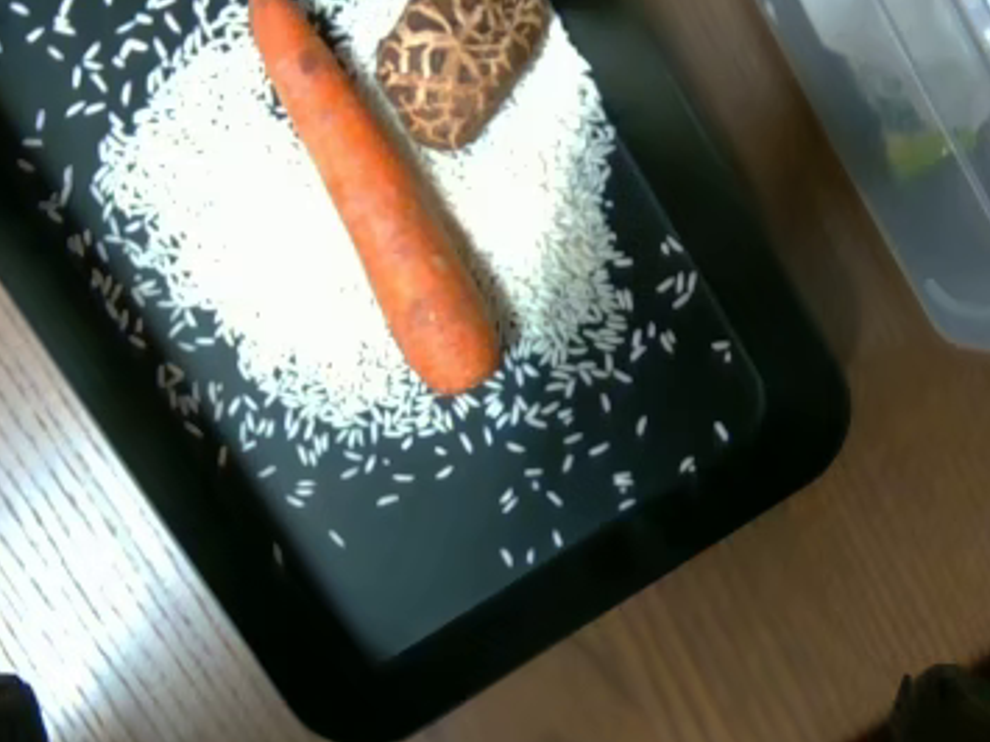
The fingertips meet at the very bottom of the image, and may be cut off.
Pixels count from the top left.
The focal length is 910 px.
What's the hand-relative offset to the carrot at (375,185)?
Left 28mm; up 12mm; forward 193mm

